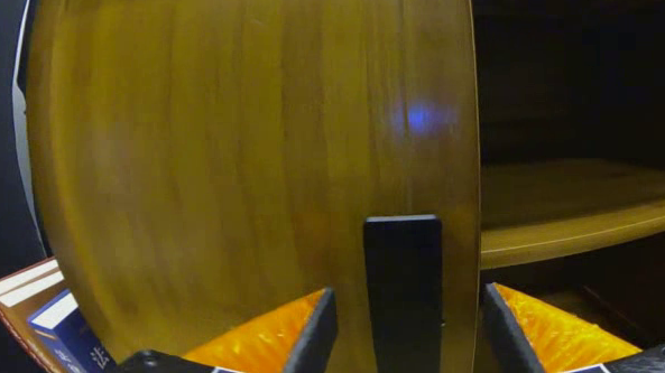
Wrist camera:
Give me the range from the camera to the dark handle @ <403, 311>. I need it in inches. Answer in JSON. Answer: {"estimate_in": 5.9}
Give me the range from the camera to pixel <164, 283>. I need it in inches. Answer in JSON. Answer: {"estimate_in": 7.3}
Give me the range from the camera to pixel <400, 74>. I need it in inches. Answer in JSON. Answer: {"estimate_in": 5.7}
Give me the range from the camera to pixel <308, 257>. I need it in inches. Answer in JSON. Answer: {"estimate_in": 6.7}
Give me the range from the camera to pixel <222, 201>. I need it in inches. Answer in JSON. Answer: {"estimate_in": 6.6}
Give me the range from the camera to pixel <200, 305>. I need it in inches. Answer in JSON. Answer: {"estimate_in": 7.3}
